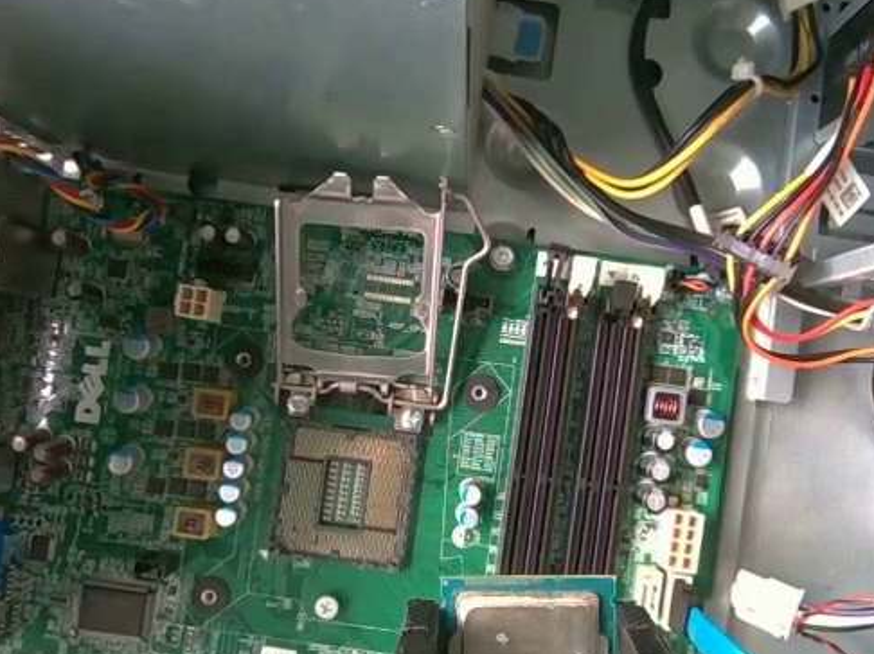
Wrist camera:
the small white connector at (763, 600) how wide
About 2.0 centimetres, judging by the image.
